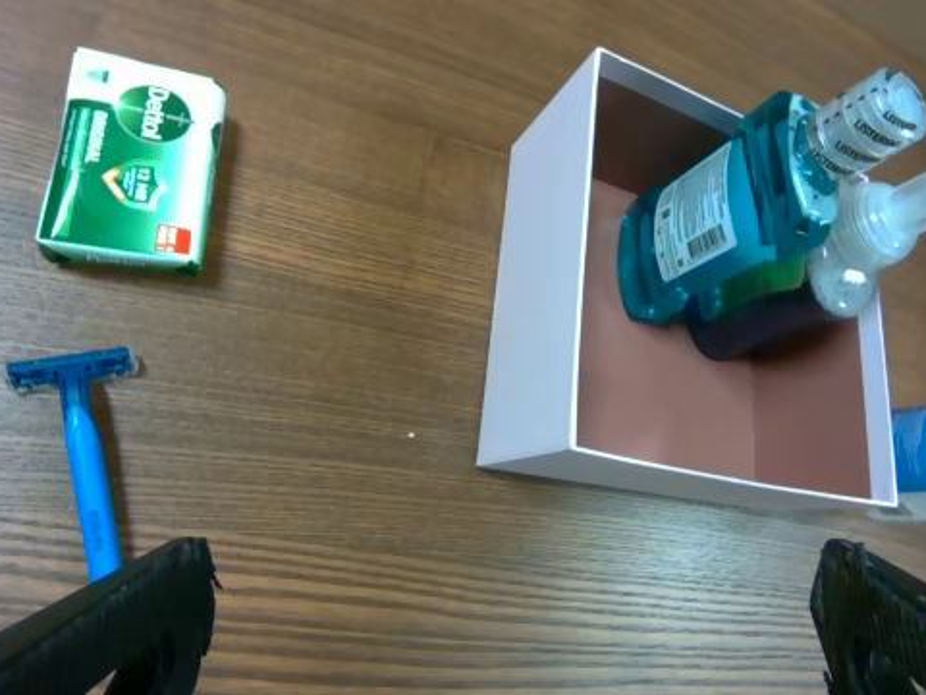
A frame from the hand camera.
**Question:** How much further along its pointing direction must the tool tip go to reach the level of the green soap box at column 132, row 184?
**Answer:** 180 mm

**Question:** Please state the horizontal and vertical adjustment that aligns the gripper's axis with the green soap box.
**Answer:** left 153 mm / up 22 mm

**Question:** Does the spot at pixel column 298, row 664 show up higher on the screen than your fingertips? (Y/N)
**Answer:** N

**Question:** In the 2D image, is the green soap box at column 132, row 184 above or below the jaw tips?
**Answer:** above

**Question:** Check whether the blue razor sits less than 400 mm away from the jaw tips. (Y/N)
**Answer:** Y

